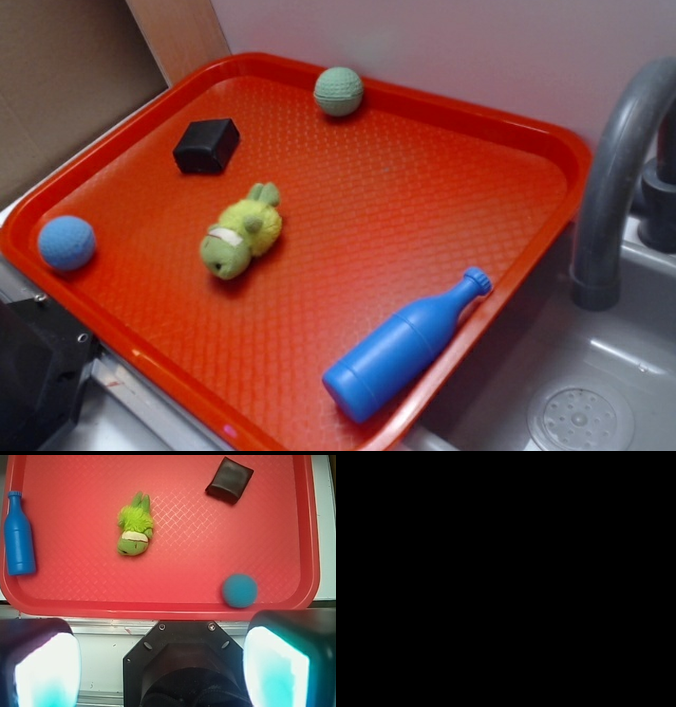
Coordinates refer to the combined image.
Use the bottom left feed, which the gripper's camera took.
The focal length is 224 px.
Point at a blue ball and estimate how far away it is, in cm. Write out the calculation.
Position in the image: (240, 591)
Edge pixels: (222, 591), (257, 591)
Apparent size = 257 - 222 = 35 px
Real size ≈ 3.8 cm
Depth = focal length × real size / apparent size = 224 × 3.8 / 35 = 24.3 cm
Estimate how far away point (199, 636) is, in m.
0.26
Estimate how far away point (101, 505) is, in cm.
29.2
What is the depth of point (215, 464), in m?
0.29
